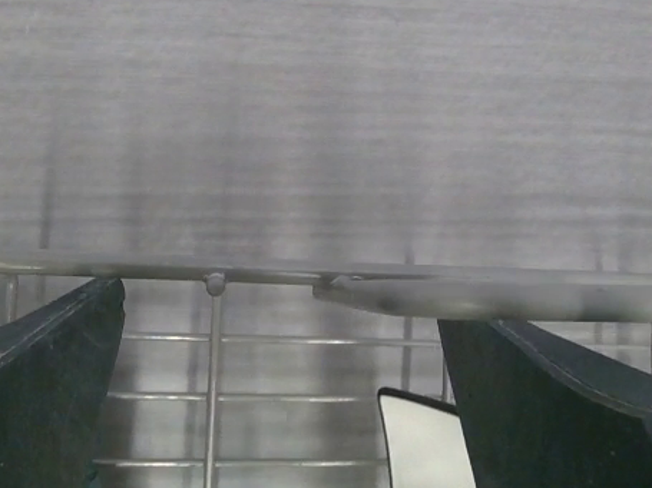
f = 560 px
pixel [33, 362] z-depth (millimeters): 95
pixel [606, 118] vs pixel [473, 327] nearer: pixel [473, 327]
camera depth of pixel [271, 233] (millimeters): 282
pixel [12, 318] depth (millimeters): 256
